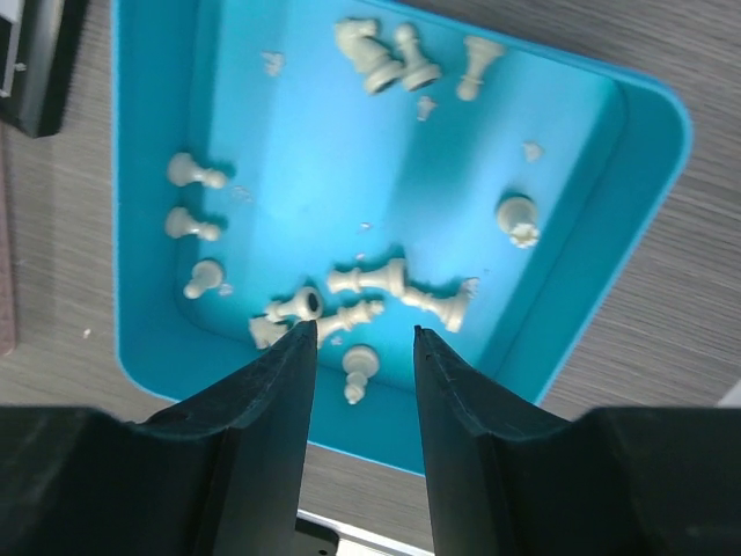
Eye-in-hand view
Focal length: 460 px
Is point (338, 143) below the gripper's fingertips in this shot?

no

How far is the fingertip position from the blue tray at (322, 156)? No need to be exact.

~0.10 meters

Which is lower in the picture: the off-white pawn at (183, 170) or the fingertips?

the fingertips

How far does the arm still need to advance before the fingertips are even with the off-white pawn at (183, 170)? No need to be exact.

~0.09 meters

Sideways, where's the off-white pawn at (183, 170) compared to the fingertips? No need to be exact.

left 0.08 meters

